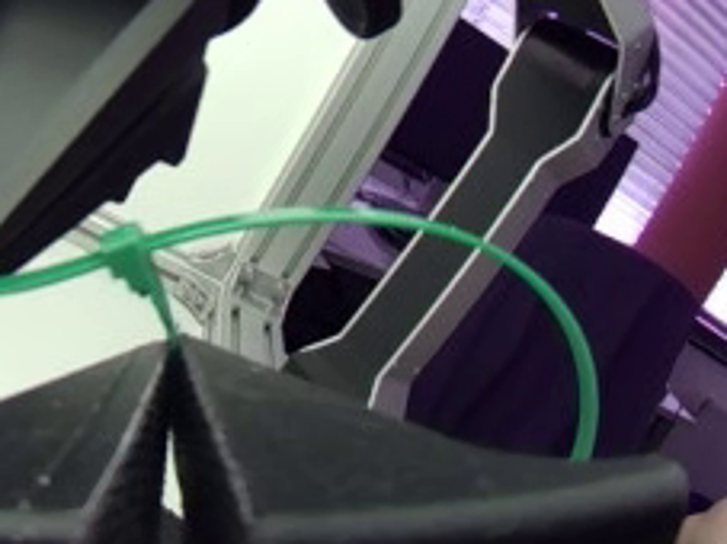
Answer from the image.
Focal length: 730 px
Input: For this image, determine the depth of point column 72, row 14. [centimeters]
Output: Somewhere near 10.8cm.
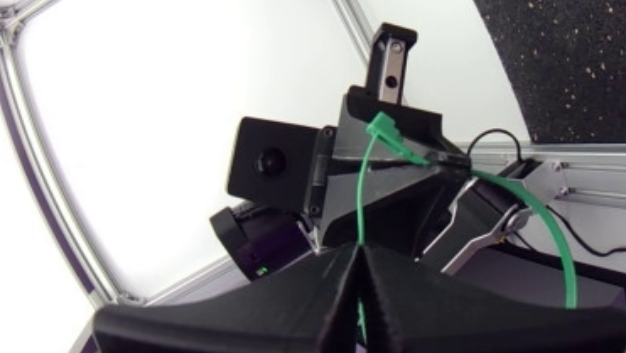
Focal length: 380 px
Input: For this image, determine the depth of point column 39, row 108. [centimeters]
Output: Somewhere near 67.3cm.
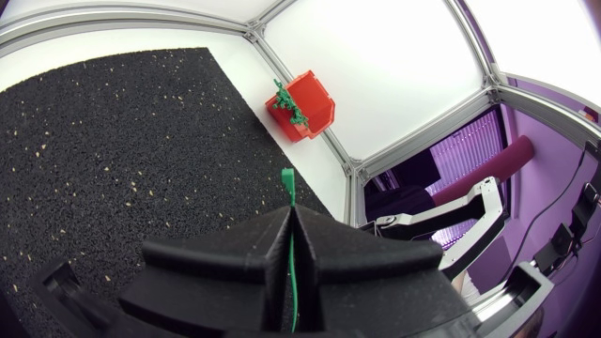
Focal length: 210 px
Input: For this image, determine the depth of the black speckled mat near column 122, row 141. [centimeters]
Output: Somewhere near 18.5cm.
